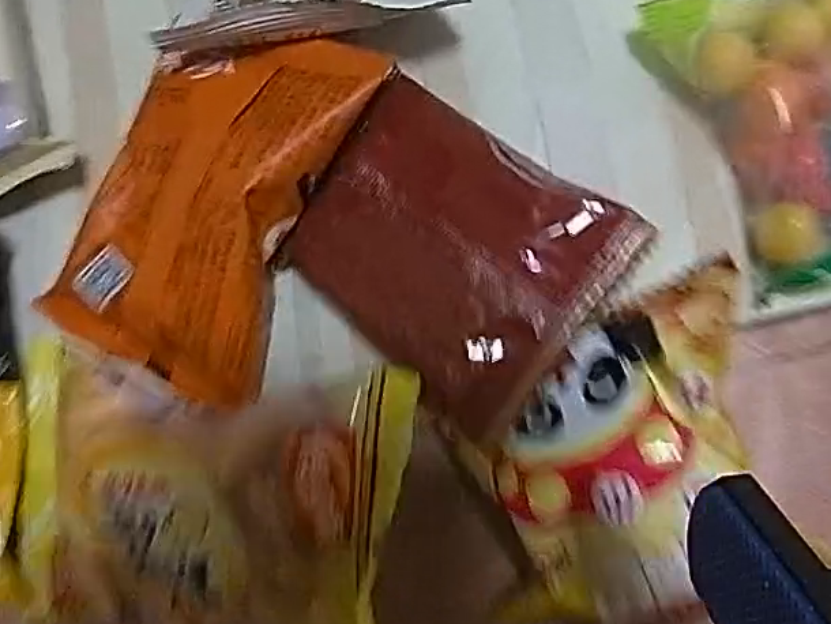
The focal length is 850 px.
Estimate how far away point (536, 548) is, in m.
0.179
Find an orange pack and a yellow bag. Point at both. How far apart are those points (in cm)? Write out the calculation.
Orange pack: pixel (168, 282), depth ≈ 21.4 cm
Yellow bag: pixel (176, 517), depth ≈ 20.1 cm
Offset in the image plane ≈ 5.8 cm
Depth offset = 21.4 - 20.1 = 1.3 cm
Total distance = √(offset in the image plane² + depth offset²) = √(5.8² + 1.3²) = 5.9 cm
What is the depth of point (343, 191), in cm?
21.1
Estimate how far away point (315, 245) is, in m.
0.213
